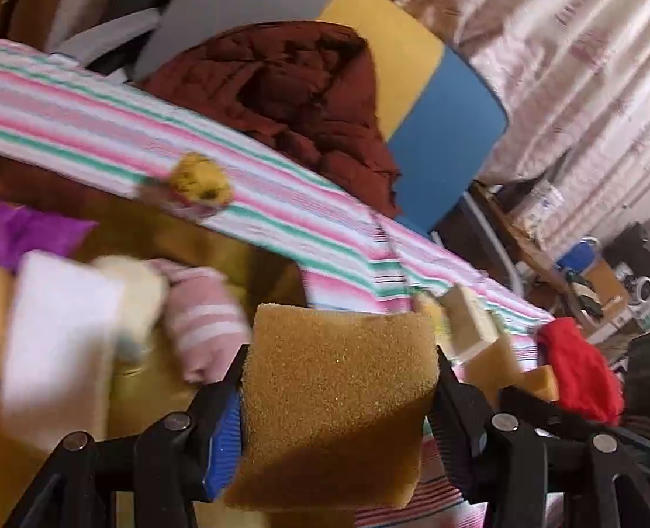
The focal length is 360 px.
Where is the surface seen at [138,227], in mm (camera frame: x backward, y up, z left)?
(-236, 26, 136)

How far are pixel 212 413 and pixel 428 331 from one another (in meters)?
0.069

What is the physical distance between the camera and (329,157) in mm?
769

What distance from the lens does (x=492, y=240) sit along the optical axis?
1.034 m

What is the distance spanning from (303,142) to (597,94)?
1.218 m

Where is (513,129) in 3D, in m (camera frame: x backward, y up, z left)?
(-1.202, 0.524, -0.734)

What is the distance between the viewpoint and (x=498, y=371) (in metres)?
0.234

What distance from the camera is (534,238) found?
4.645ft

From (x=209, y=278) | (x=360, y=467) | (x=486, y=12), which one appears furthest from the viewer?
(x=486, y=12)

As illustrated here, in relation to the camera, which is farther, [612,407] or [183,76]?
[183,76]

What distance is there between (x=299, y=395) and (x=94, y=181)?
285 mm

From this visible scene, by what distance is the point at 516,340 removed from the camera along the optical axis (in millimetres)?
604

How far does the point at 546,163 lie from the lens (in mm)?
1255

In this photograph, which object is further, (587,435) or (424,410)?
(587,435)

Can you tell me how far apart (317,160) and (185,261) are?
1.851 ft

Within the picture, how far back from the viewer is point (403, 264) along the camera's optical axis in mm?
494

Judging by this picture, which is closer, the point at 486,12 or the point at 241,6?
the point at 241,6

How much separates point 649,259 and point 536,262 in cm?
170.0

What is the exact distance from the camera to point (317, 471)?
0.307 ft

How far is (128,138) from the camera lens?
332 millimetres

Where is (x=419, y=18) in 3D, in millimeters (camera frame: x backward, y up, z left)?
(-951, 801, -301)

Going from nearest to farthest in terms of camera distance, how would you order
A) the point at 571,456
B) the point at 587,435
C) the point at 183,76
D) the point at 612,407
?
the point at 571,456, the point at 587,435, the point at 612,407, the point at 183,76

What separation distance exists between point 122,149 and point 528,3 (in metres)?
1.241
